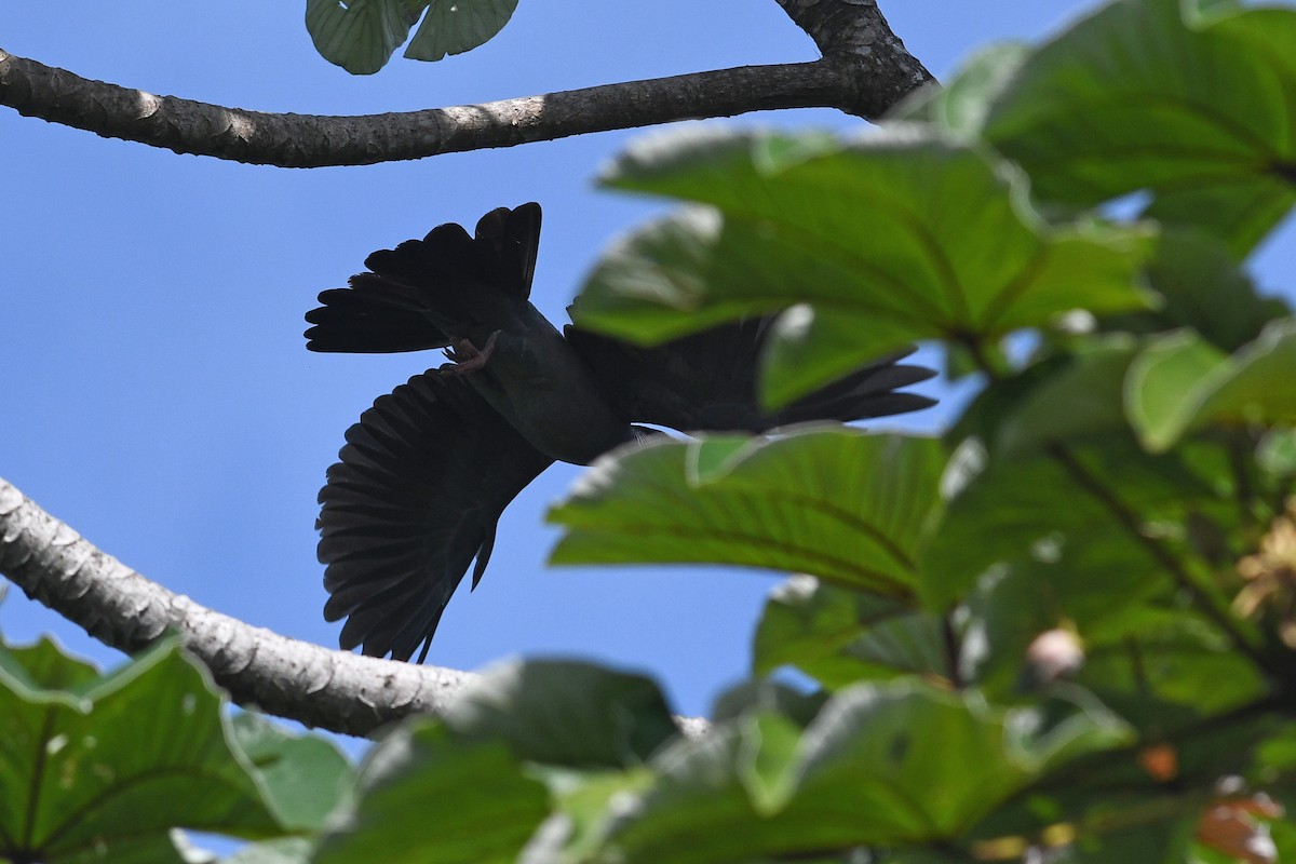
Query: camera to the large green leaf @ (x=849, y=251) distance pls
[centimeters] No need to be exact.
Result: 126
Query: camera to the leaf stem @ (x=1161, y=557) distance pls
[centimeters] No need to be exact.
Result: 128
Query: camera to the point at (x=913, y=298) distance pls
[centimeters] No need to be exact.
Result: 127
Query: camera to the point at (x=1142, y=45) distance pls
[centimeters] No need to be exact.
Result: 126
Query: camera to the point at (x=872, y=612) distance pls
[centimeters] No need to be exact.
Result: 138
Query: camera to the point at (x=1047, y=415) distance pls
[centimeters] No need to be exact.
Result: 123
